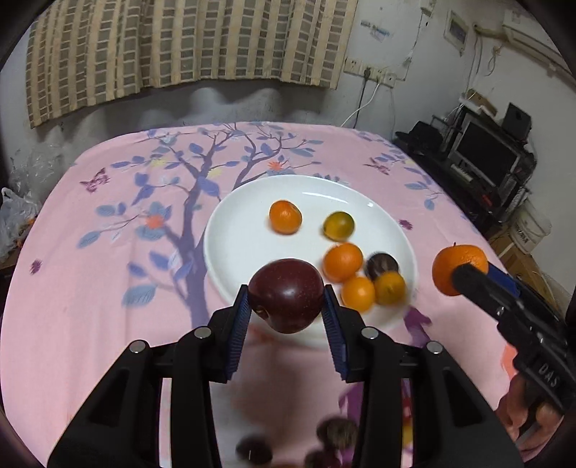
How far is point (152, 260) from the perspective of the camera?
0.225 m

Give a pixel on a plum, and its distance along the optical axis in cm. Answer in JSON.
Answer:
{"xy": [286, 295], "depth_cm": 9.7}

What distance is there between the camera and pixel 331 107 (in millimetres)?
947

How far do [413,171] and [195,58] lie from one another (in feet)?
2.597

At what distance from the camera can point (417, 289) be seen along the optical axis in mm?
257

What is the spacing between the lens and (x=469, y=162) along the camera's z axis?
3.288ft

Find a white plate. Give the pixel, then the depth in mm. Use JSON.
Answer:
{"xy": [234, 245], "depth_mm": 251}

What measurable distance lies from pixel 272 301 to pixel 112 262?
0.757 ft

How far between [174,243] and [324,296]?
21.0 centimetres

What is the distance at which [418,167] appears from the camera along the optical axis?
0.506 meters

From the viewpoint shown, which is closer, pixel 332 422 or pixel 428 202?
pixel 332 422

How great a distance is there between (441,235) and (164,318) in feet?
1.460

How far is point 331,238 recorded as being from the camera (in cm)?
28.0

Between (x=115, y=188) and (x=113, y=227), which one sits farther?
(x=115, y=188)

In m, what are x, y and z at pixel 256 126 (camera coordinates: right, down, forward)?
(-0.069, -0.268, 0.491)

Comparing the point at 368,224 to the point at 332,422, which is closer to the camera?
the point at 332,422

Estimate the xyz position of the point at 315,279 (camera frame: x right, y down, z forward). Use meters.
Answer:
(0.015, 0.021, 0.107)

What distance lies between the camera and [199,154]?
1.259ft

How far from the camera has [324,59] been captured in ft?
2.197

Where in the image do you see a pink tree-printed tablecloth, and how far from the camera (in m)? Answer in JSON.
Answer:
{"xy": [108, 288], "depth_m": 0.184}
